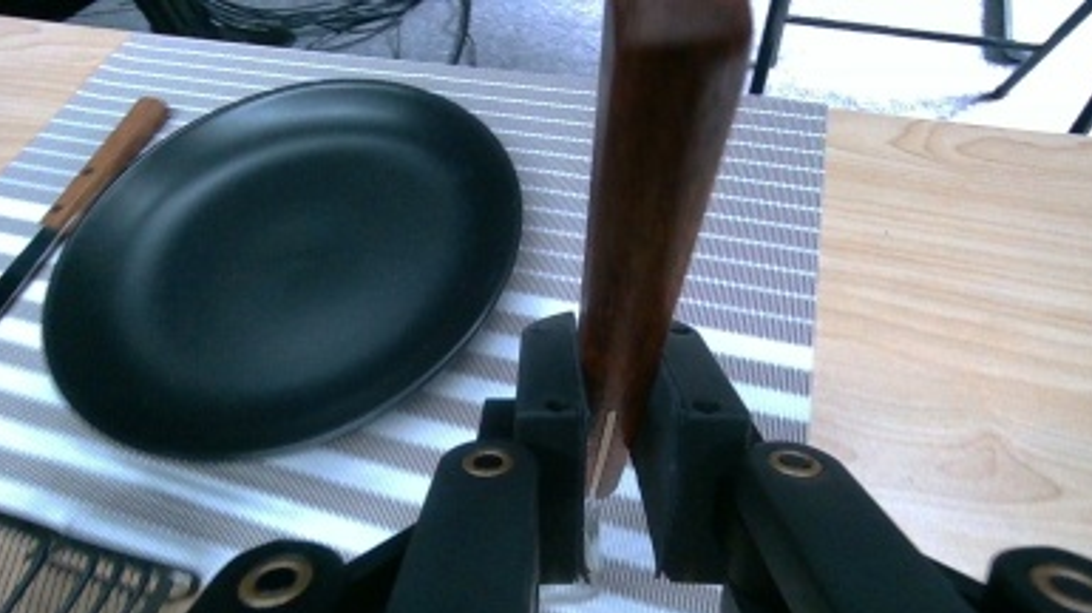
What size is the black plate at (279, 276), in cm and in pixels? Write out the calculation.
Real span ≈ 20.7 cm
Edge pixels: (47, 348), (517, 190)
Span in pixels = √((517 - 47)² + (348 - 190)²) = 496 px
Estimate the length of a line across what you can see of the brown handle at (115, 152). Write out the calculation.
Real span ≈ 9.7 cm
Edge pixels: (50, 227), (160, 101)
Span in pixels = √((160 - 50)² + (227 - 101)²) = 167 px
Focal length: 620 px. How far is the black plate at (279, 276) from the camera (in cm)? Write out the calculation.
Depth = focal length · real span / span in pixels = 620 · 20.7 / 496 = 25.9 cm
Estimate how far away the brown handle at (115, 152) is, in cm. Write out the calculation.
Depth = focal length · real span / span in pixels = 620 · 9.7 / 167 = 36.0 cm
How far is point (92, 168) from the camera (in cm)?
33.8
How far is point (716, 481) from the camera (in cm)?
7.7
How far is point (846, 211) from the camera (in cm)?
28.1
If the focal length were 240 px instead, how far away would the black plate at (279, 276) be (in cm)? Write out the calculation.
Depth = focal length · real span / span in pixels = 240 · 20.7 / 496 = 10.0 cm
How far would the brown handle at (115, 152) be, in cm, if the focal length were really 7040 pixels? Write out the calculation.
Depth = focal length · real span / span in pixels = 7040 · 9.7 / 167 = 408.9 cm
